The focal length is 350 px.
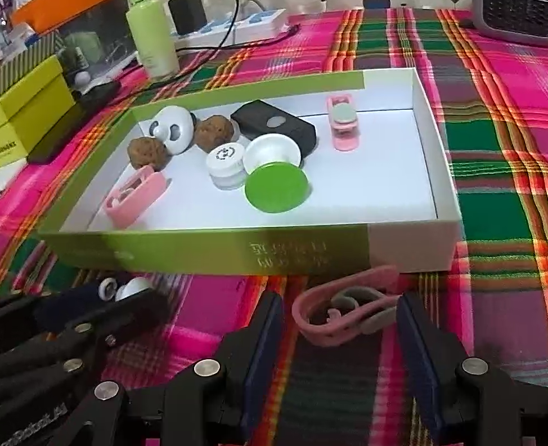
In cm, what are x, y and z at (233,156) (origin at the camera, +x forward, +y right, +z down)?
(21.1, -2.6, -4.1)

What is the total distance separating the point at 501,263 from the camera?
0.14 metres

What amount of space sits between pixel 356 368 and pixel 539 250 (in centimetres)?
10.7

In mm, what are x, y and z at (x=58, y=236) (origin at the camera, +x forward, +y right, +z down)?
(184, -135, 9)

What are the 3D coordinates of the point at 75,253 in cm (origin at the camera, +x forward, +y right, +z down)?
(19.2, -12.7, 1.9)

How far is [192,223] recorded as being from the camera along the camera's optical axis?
0.689ft

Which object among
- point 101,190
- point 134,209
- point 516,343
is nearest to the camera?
point 516,343

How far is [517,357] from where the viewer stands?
0.352 ft

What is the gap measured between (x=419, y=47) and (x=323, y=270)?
300mm

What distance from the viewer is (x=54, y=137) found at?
1.232 feet

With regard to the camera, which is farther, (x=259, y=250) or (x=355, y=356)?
(x=259, y=250)

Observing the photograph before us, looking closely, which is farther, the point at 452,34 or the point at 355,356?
the point at 452,34

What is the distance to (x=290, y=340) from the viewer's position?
14.5cm

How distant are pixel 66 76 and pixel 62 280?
0.56 metres

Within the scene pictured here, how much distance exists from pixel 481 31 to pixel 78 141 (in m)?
0.50

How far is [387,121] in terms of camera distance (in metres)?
0.23

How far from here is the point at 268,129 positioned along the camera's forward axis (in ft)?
0.71

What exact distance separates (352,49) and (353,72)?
149 millimetres

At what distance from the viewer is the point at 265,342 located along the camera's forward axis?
0.310 ft

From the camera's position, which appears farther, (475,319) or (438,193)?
(438,193)

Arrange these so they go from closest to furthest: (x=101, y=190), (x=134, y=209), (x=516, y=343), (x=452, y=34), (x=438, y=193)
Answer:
1. (x=516, y=343)
2. (x=438, y=193)
3. (x=134, y=209)
4. (x=101, y=190)
5. (x=452, y=34)

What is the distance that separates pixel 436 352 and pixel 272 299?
5.5cm

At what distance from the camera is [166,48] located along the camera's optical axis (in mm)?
394
